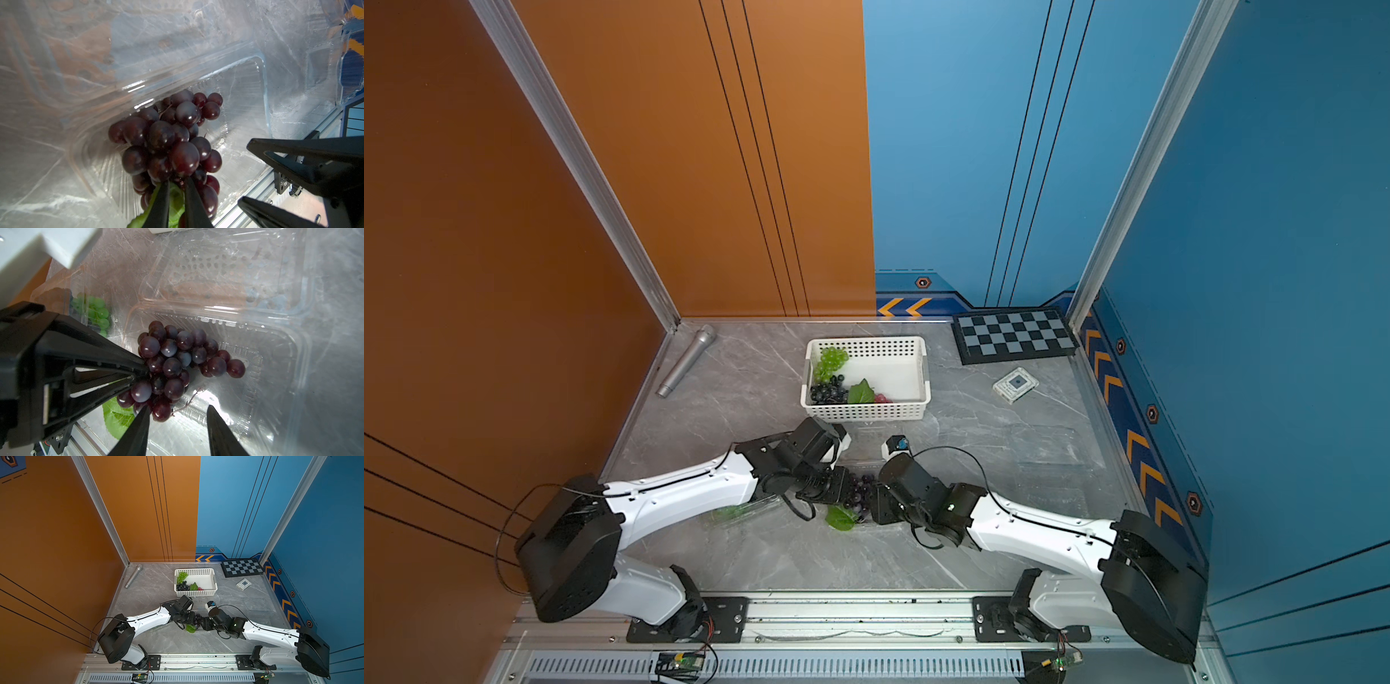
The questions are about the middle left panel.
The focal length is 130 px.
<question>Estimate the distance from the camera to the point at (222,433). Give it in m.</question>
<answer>0.07 metres</answer>
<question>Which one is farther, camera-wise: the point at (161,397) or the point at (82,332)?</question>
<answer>the point at (161,397)</answer>
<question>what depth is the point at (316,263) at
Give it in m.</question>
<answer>0.13 metres</answer>
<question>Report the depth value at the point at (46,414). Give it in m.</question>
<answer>0.08 metres</answer>
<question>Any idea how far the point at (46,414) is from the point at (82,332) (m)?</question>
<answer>0.06 metres</answer>
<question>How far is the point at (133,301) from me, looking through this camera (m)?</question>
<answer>0.24 metres</answer>
